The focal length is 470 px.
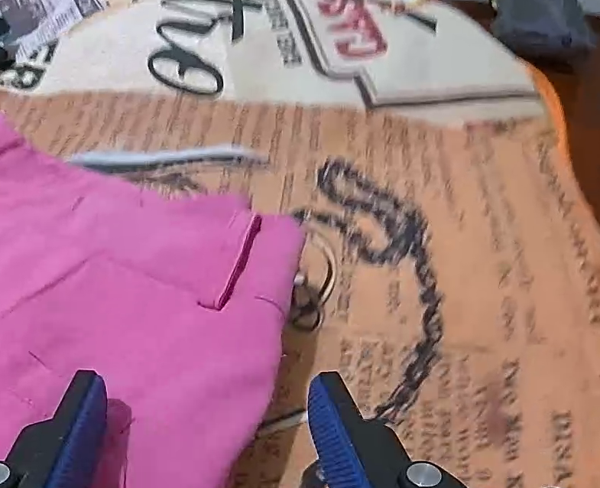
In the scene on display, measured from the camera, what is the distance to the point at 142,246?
16.4 centimetres

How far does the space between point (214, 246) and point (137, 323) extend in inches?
1.51

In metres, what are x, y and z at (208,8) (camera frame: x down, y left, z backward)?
(-0.186, 0.064, -0.334)

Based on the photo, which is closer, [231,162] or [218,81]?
[231,162]

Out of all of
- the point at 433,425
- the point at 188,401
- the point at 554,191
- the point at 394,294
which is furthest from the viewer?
the point at 554,191

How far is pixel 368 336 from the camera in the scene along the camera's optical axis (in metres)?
0.190

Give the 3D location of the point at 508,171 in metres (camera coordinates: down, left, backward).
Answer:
(-0.043, -0.126, -0.261)

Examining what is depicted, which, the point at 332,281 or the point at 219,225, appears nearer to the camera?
the point at 219,225

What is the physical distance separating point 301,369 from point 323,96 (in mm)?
185

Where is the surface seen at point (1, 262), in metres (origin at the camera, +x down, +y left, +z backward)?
(0.006, 0.110, -0.150)

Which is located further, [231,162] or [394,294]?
[231,162]

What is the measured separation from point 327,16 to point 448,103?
0.374 ft

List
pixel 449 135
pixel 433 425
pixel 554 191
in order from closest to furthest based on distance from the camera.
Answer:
pixel 433 425, pixel 554 191, pixel 449 135

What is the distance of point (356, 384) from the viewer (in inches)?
6.82

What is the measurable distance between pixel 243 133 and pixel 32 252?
0.150 metres

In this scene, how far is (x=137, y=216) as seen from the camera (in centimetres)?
17.8

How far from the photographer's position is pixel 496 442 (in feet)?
0.523

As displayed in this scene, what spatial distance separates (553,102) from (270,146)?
0.238 meters

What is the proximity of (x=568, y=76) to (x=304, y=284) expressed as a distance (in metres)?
1.448

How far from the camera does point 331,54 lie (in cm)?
31.3

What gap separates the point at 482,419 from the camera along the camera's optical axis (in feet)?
0.545

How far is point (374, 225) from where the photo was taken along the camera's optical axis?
0.234 metres

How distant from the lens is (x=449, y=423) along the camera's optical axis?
16.4 cm
